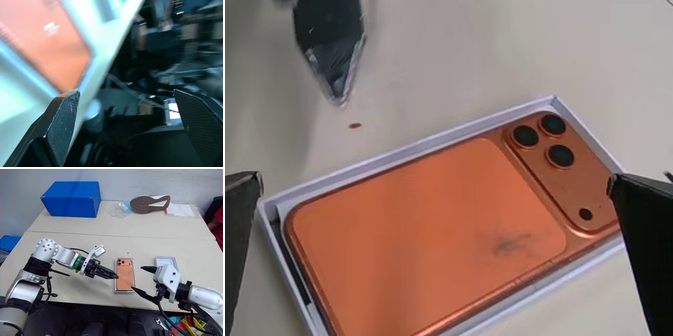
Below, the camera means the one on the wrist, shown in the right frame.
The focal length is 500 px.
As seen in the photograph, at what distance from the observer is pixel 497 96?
1.034 feet

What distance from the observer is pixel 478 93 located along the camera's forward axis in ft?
1.026

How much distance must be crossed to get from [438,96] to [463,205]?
8.4cm

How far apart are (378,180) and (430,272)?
54 millimetres

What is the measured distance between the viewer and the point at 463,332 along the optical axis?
216 mm

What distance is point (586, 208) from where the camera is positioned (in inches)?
10.25

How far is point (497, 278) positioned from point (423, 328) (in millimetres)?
42

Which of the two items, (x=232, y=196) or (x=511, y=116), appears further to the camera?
(x=511, y=116)

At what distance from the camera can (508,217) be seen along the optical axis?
0.823 feet

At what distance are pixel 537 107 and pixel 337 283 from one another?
166 millimetres

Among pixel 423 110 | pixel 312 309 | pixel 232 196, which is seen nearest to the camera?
pixel 232 196

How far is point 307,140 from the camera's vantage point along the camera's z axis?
0.266 meters

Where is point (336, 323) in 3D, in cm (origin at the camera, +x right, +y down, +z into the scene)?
(-4.7, 6.5, 20.4)

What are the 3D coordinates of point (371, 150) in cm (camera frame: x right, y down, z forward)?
(-4.3, -1.0, 27.2)

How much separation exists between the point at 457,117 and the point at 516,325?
0.128 m

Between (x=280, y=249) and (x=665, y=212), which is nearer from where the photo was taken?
(x=665, y=212)

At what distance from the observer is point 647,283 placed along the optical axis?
0.091 m

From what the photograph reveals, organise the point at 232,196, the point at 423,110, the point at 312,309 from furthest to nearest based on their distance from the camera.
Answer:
the point at 423,110
the point at 312,309
the point at 232,196

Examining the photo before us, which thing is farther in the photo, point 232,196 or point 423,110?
point 423,110

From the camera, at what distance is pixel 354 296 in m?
0.212

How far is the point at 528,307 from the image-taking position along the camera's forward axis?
23.1 centimetres

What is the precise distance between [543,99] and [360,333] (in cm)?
18.0

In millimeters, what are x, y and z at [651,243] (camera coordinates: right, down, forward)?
(35, 13, 89)
